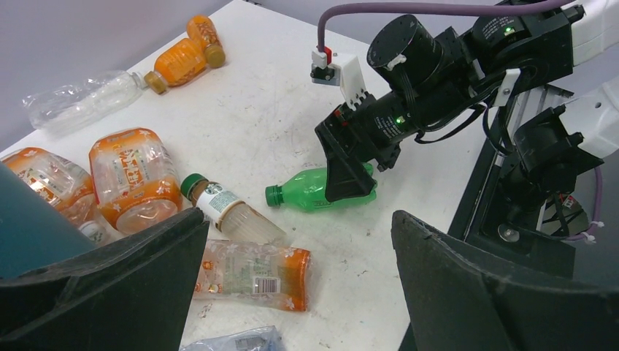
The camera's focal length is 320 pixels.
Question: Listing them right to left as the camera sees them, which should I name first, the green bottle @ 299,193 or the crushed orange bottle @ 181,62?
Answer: The green bottle

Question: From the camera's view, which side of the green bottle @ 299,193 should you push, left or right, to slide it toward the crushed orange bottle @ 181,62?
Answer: Right

